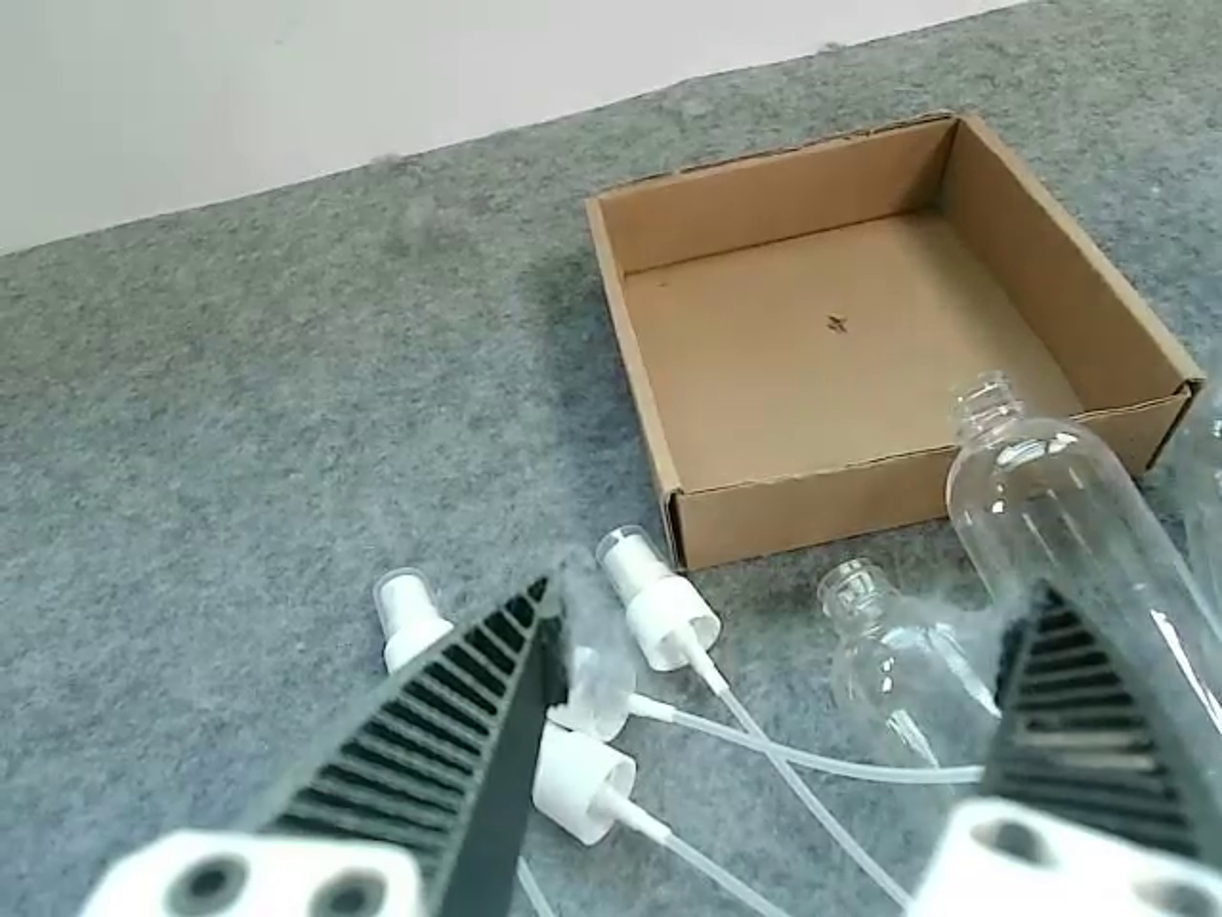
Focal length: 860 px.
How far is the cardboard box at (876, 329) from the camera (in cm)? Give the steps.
Actual size: about 15.1 cm
Endpoints: (629, 386), (1119, 274)
Apparent size = sqrt((1119 - 629)^2 + (386 - 274)^2) = 503 px
Distance from the camera = focal length * actual size / apparent size = 860 * 15.1 / 503 = 25.8 cm
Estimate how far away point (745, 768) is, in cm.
22.5
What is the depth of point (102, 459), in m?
0.332
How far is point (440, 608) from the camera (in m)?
0.269
